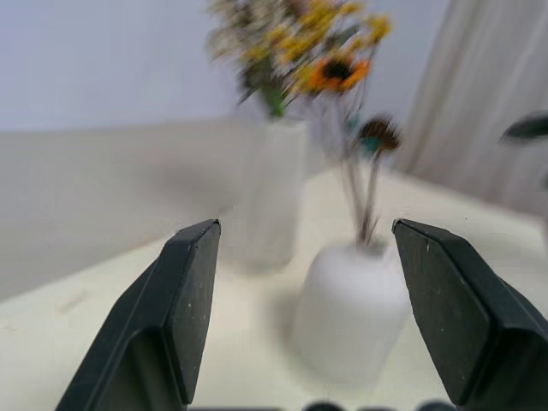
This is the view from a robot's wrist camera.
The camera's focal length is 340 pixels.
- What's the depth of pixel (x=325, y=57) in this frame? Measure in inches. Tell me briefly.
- About 9.7 in from the camera.
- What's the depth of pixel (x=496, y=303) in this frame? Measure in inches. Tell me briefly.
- About 2.4 in from the camera.
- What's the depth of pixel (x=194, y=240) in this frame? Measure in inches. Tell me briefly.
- About 3.1 in from the camera.
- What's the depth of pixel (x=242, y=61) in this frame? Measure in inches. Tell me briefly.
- About 10.5 in from the camera.
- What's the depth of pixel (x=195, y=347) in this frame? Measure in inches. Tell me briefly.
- About 3.0 in from the camera.
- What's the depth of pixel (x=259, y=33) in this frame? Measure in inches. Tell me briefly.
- About 9.8 in from the camera.
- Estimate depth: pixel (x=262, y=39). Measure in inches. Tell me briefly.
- 9.9 in.
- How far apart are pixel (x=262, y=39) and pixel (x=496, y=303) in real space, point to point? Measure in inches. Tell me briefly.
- Straight line: 9.6 in.
